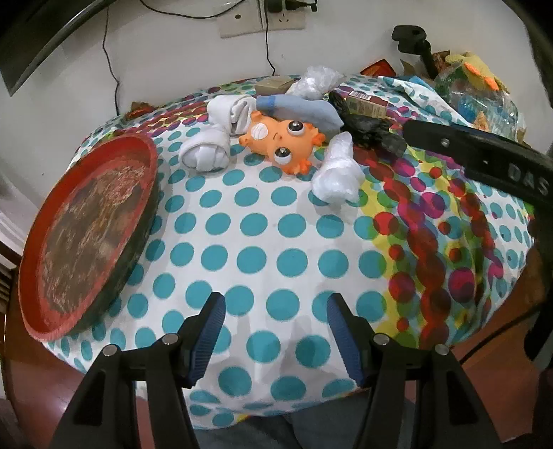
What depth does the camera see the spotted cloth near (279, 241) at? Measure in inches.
I'd say 7.2 inches.
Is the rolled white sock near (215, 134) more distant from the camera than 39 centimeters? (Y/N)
N
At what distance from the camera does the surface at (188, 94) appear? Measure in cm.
40.1 centimeters from the camera.
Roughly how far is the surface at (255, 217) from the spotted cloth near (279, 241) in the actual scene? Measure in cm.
Estimated: 3.4 centimeters.
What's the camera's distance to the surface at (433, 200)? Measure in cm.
19.0 centimeters, roughly.
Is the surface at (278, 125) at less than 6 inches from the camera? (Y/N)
N
